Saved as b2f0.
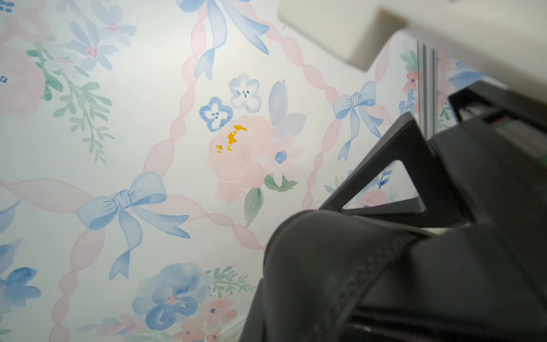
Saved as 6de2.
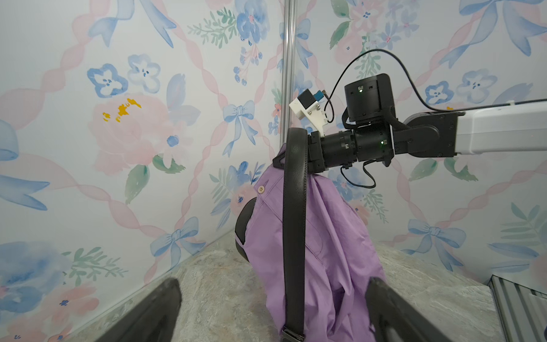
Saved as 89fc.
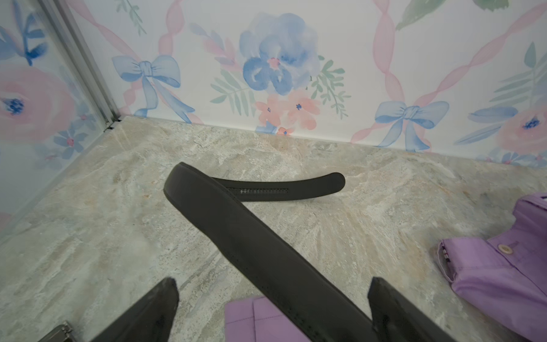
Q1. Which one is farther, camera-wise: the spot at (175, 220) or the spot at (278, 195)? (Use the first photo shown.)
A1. spot at (278, 195)

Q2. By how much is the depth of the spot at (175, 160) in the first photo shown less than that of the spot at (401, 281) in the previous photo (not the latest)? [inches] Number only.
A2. 6.1

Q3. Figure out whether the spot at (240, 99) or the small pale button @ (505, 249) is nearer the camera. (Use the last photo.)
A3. small pale button @ (505, 249)

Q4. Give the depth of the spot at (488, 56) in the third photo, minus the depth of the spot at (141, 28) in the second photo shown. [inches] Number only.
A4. -2.5

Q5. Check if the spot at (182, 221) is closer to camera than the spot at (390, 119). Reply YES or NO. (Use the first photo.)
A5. YES

